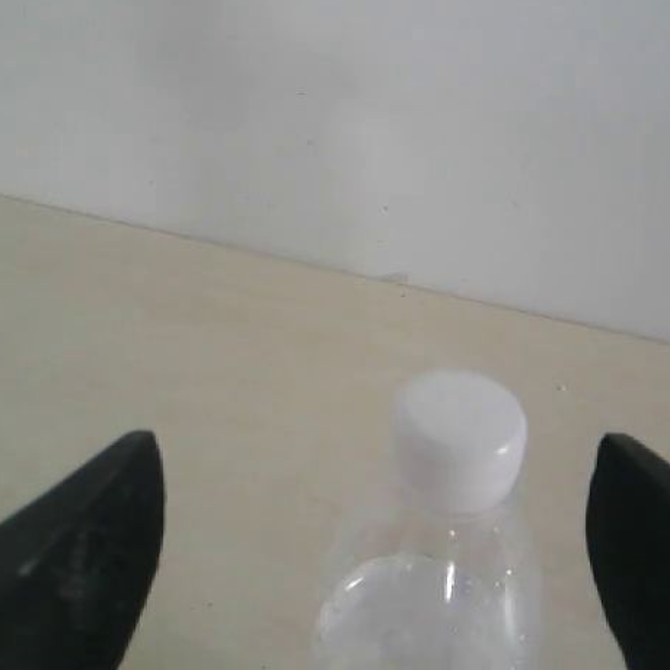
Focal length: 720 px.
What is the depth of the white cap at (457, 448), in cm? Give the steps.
True span ≈ 3.4 cm
Edge pixels: (451, 513), (465, 371)
Span in the image = √((465 − 451)² + (513 − 371)²) = 143 px
Distance from the camera = focal length × true span / span in the image = 720 × 3.4 / 143 = 17.1 cm
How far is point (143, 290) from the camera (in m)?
0.568
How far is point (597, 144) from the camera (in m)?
0.481
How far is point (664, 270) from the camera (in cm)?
51.2
